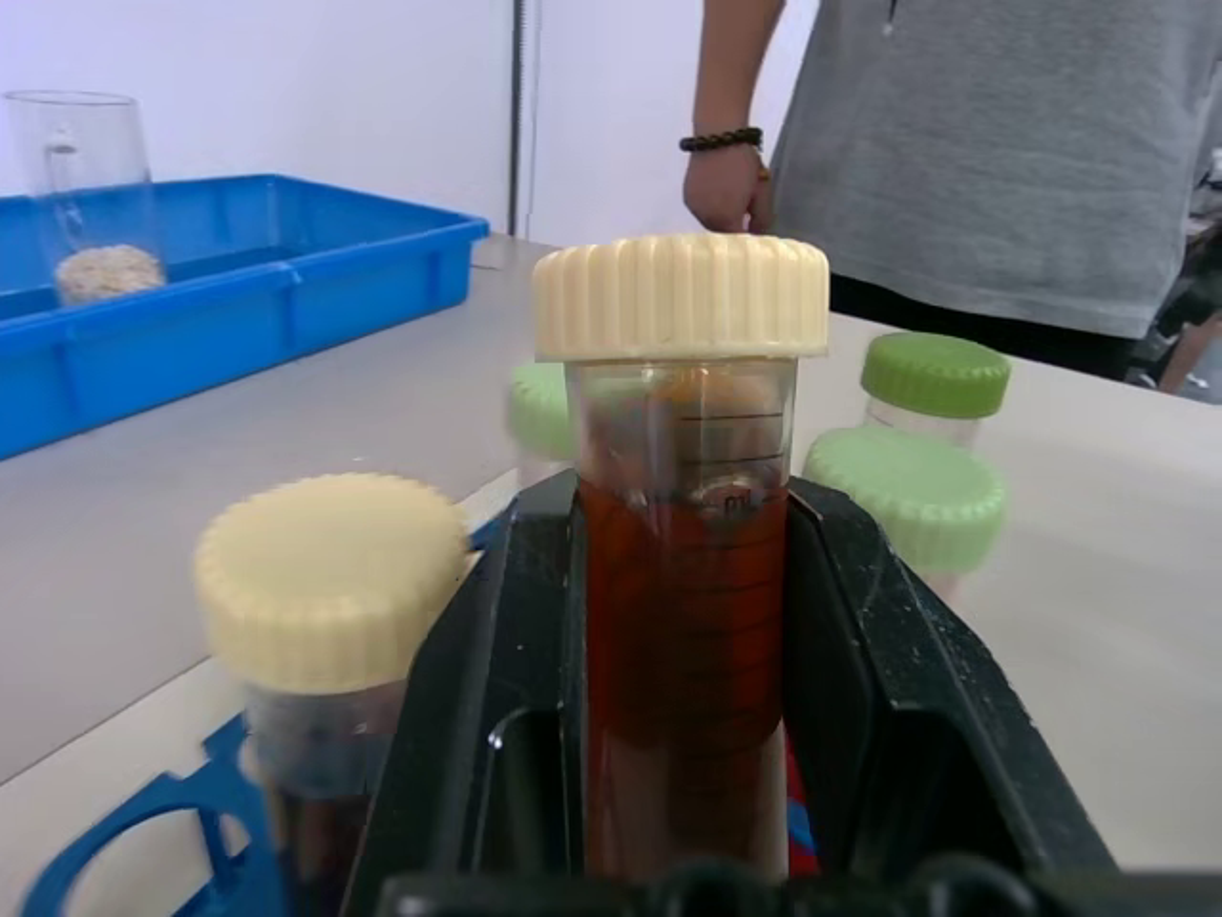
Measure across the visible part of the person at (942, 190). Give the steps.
True size ≈ 48.0 cm
Edge pixels: (682, 190), (1198, 190)
Size in pixels = 1198 - 682 = 516 px
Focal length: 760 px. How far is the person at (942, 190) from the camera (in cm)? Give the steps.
Distance from the camera = focal length * true size / size in pixels = 760 * 48.0 / 516 = 70.7 cm
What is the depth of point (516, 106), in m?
1.23
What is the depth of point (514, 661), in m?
0.06
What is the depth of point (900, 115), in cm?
67.7
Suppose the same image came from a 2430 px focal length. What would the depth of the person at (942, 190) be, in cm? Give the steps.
Distance from the camera = focal length * true size / size in pixels = 2430 * 48.0 / 516 = 226.0 cm
